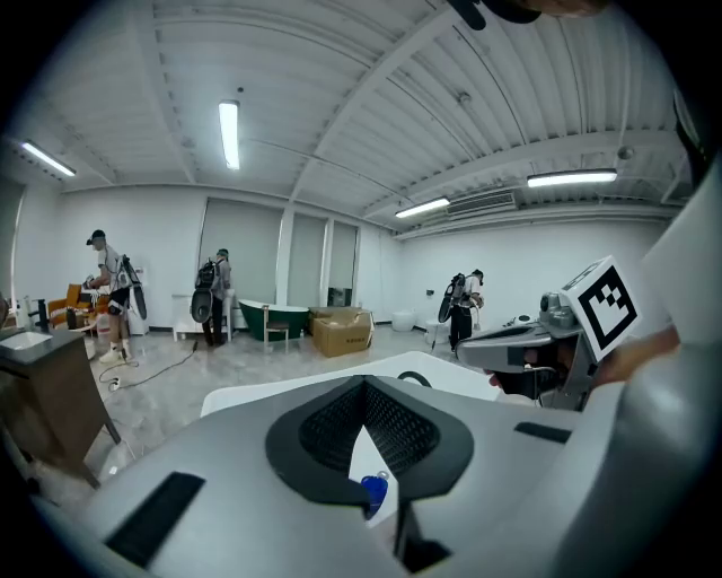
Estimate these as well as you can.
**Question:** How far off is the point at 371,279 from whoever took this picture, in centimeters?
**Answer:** 450.0 cm

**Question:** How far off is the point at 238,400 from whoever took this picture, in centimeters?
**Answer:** 63.8 cm

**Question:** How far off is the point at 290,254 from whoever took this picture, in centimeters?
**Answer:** 350.9 cm

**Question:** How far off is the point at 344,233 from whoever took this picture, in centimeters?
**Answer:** 411.7 cm

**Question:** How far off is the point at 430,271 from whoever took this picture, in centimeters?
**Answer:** 425.1 cm

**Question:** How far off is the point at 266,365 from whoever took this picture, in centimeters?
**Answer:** 194.9 cm

